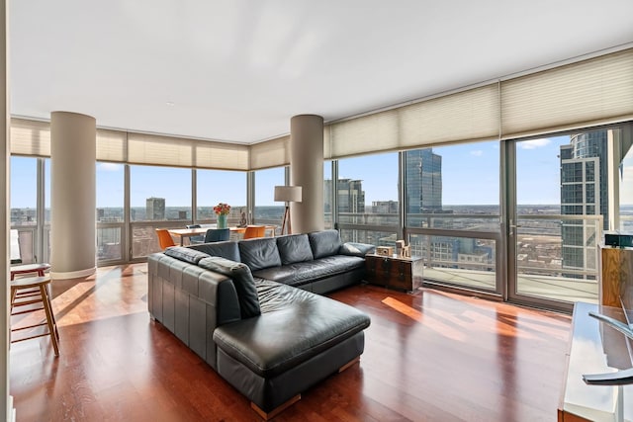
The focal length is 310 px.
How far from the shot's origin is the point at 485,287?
4.09 m

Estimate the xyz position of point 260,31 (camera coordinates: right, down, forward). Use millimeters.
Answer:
(-498, -1604, 2721)

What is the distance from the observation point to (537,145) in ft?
12.0

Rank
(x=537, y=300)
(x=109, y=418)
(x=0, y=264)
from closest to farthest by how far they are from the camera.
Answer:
(x=0, y=264), (x=109, y=418), (x=537, y=300)

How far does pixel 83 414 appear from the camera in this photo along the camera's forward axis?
180 cm

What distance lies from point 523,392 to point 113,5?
4.03 metres

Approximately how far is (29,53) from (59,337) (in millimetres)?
2818

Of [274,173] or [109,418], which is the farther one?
[274,173]

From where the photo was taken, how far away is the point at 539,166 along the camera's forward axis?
3.64 m

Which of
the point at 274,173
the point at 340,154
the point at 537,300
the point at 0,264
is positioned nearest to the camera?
the point at 0,264

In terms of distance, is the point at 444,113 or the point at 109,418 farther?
the point at 444,113

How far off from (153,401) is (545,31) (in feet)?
13.9

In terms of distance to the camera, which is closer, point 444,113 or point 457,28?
point 457,28

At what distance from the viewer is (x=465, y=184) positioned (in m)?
4.27

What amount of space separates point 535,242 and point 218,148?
6.36 m

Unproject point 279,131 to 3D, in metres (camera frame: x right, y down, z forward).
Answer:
(-0.79, -1.68, 6.47)

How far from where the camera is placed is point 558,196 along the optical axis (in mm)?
3518

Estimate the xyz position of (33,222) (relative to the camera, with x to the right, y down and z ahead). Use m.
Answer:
(-5.03, 0.21, 5.42)

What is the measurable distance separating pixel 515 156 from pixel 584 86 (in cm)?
92

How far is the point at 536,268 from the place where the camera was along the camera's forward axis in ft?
12.2

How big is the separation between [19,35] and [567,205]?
575 cm

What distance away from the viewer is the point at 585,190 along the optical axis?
10.9ft

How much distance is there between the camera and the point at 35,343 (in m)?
2.71
